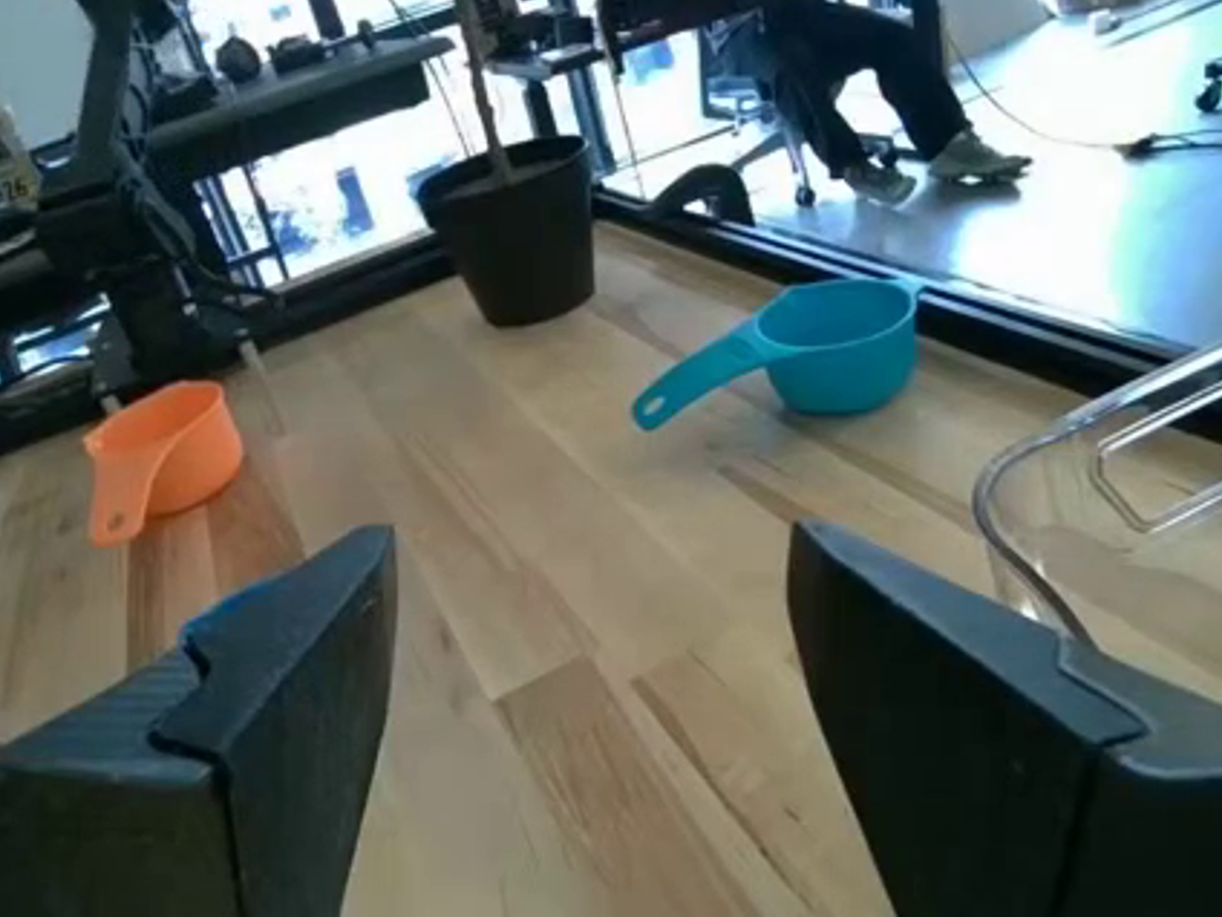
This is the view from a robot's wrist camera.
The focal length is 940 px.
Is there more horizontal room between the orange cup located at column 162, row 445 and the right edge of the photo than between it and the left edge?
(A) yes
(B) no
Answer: A
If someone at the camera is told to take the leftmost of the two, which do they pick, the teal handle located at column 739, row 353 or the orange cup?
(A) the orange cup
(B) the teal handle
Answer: A
